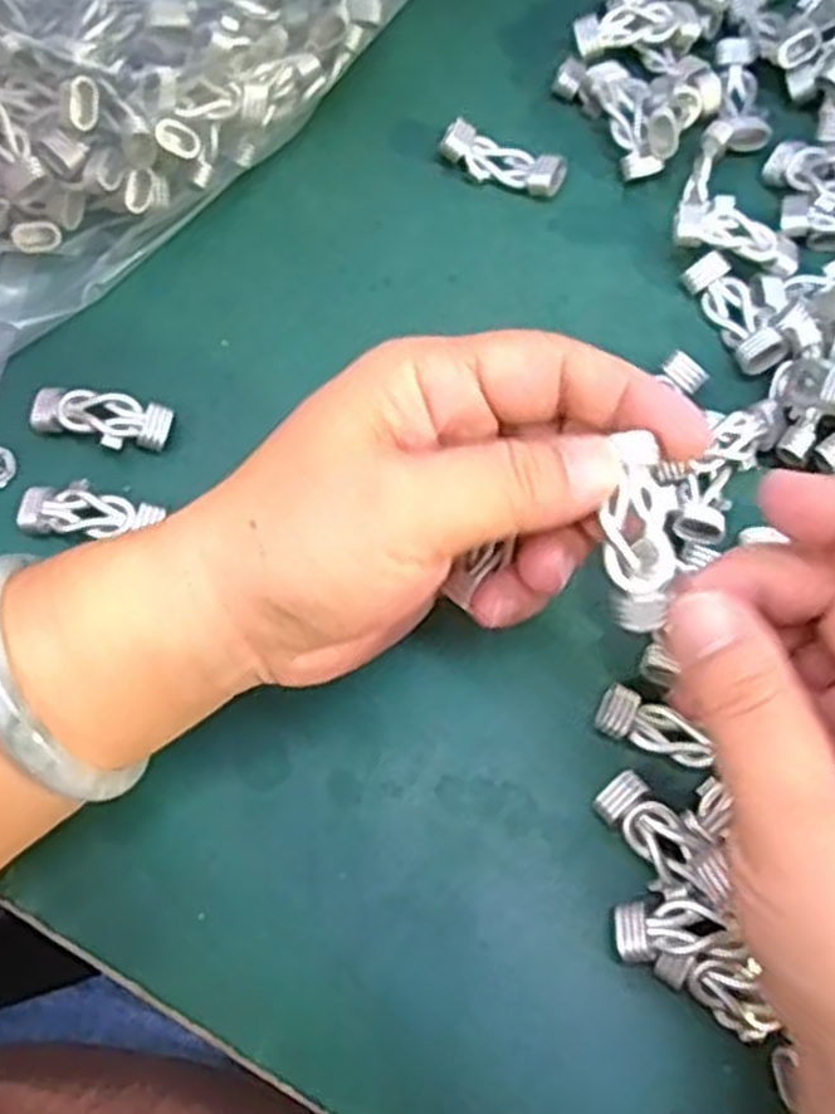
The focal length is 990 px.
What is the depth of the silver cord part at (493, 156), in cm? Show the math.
Edge pixels: (440, 139), (561, 187)
Real span ≈ 4.7 cm
Apparent span = sqrt((561 - 440)^2 + (187 - 139)^2) = 130 px
Distance = focal length * real span / apparent span = 990 * 4.7 / 130 = 35.8 cm
